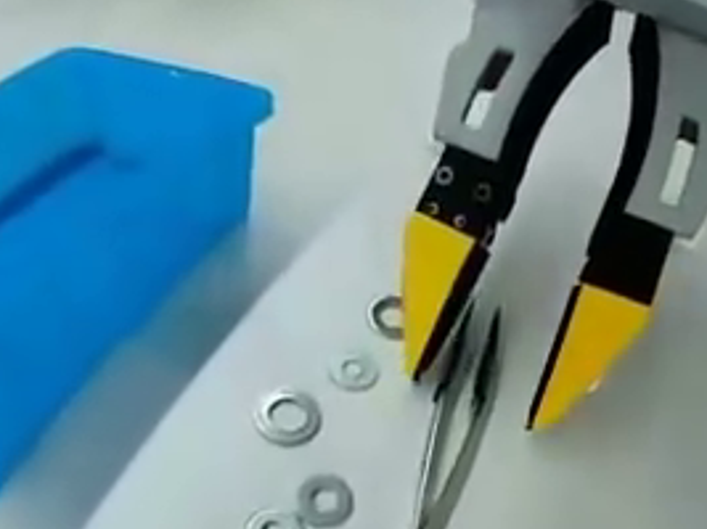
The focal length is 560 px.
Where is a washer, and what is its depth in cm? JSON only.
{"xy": [289, 416], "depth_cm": 16.4}
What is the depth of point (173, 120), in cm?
20.4
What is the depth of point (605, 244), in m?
0.146
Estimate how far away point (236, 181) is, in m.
0.196
